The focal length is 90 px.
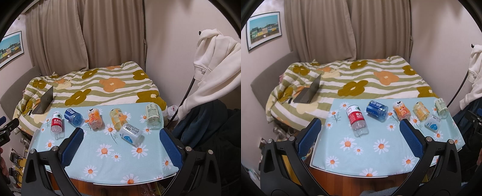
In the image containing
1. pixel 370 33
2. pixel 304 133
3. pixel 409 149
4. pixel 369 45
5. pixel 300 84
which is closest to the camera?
pixel 304 133

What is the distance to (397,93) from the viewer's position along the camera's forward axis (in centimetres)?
68.5

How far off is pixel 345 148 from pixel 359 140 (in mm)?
67

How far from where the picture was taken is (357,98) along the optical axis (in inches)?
29.75

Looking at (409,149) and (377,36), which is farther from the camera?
(377,36)

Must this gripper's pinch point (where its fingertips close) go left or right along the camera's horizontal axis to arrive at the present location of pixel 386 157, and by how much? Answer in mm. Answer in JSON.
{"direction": "right", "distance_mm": 94}

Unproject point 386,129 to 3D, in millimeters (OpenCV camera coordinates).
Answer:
(109, 157, 364)

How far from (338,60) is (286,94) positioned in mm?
998

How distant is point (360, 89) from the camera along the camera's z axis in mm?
844

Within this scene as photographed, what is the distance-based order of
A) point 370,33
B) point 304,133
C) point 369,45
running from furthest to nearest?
point 369,45, point 370,33, point 304,133

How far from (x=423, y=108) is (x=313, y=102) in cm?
84.6

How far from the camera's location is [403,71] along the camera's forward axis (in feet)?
3.52

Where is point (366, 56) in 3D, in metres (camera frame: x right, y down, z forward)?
(0.101, -0.620, 1.516)

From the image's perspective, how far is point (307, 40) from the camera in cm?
124.3

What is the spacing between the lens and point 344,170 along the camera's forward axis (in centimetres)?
23.7

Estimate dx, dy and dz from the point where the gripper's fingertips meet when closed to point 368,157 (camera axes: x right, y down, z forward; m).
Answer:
(0.029, 0.202, 0.144)

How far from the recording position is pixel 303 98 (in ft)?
2.65

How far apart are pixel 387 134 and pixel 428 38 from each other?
3.964 feet

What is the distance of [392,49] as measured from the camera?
4.815 ft

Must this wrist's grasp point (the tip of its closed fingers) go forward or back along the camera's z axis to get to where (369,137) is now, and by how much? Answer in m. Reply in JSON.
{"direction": "forward", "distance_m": 0.212}

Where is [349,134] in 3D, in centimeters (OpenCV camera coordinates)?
(-4.6, 17.5, 35.7)

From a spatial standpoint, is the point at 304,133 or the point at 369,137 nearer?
the point at 304,133

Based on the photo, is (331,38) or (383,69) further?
(331,38)

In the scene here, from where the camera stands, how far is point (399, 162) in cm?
24.4

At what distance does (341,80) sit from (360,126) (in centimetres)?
77.8

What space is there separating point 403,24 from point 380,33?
0.43 m

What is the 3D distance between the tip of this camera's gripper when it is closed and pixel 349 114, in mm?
260
